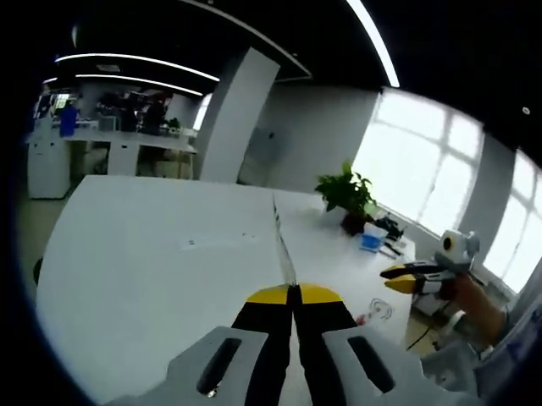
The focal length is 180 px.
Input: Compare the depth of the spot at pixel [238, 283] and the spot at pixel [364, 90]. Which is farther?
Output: I think the spot at pixel [364, 90].
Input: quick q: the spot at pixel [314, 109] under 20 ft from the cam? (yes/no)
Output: yes
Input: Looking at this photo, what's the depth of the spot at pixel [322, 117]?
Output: Depth: 8.7 ft.
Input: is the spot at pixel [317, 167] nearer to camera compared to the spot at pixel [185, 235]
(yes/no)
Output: no
